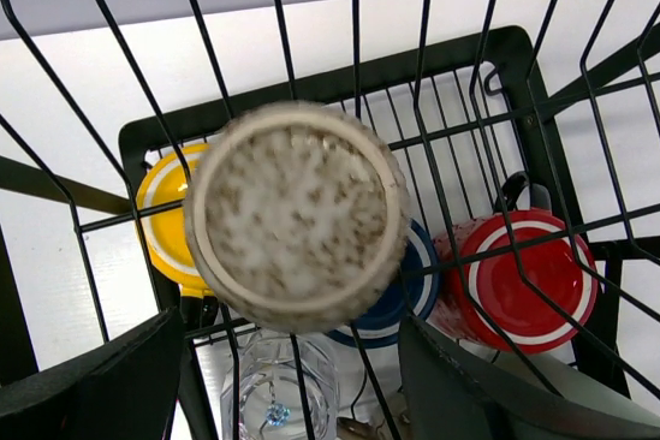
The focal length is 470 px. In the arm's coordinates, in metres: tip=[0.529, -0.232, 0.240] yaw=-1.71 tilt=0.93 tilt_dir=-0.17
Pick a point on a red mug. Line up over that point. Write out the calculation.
Red mug: at (517, 309)
Spot straight below the gripper: (289, 323)
Error right in the picture ≈ 0.126 m
Error up in the picture ≈ 0.001 m
Picture right, in the arm's axes = (cos(yaw), sin(yaw)) = (cos(-1.71), sin(-1.71)) = (-0.139, -0.990)
Picture up, in the arm's axes = (-sin(yaw), cos(yaw)) = (0.990, -0.139)
Move = error right · picture right + error up · picture up = 0.126 · (-0.139, -0.990) + 0.001 · (0.990, -0.139) = (-0.017, -0.125) m
Goal = tip + move = (0.529, -0.232) + (-0.017, -0.125) = (0.512, -0.357) m
Length of the move = √((-0.017)² + (-0.125)²) = 0.126 m
Lined up to begin with (within 0.02 m)? 0.126 ≥ 0.02, so no
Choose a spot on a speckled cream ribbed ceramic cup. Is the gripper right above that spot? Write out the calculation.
Speckled cream ribbed ceramic cup: at (298, 201)
Spot straight below the gripper: (289, 323)
Error right in the picture ≈ 0.002 m
Error up in the picture ≈ 0.037 m
Picture right, in the arm's axes = (cos(yaw), sin(yaw)) = (cos(-1.71), sin(-1.71)) = (-0.139, -0.990)
Picture up, in the arm's axes = (-sin(yaw), cos(yaw)) = (0.990, -0.139)
Move = error right · picture right + error up · picture up = 0.002 · (-0.139, -0.990) + 0.037 · (0.990, -0.139) = (0.036, -0.007) m
Goal = tip + move = (0.529, -0.232) + (0.036, -0.007) = (0.565, -0.239) m
Length of the move = √(0.036² + (-0.007)²) = 0.037 m
Lined up (within 0.02 m)? 0.037 ≥ 0.02, so no
